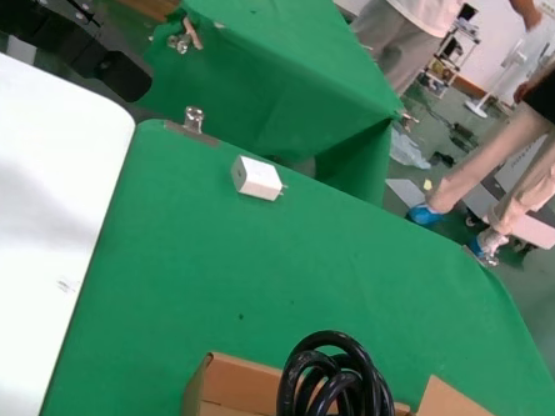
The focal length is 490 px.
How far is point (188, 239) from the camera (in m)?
0.497
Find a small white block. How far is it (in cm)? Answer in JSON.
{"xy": [256, 178], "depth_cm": 60.1}
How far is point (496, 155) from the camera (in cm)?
235.0
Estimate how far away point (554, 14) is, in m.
5.303
